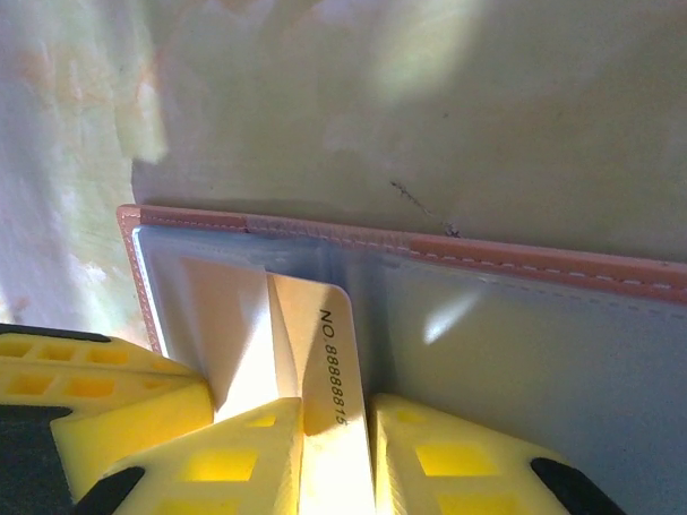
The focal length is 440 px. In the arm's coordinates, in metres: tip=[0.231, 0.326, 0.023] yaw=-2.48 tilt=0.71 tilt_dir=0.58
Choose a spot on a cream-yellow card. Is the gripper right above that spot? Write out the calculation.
Cream-yellow card: pixel (327, 334)
Where the gripper would land: (336, 416)
Offset right in the image ~ 0.001 m
Offset up in the image ~ 0.022 m
Image right, in the arm's axes = (cos(yaw), sin(yaw)) = (cos(-2.48), sin(-2.48)) = (-0.789, -0.614)
Image up, in the arm's axes = (-sin(yaw), cos(yaw)) = (0.614, -0.789)
Move = offset right * image right + offset up * image up = 0.001 * (-0.789, -0.614) + 0.022 * (0.614, -0.789) = (0.013, -0.018) m
Target = tip + move = (0.231, 0.326) + (0.013, -0.018) = (0.244, 0.308) m
Length of the move = sqrt(0.013**2 + (-0.018)**2) = 0.022 m
Lined up (within 0.02 m)? 0.022 >= 0.02, so no
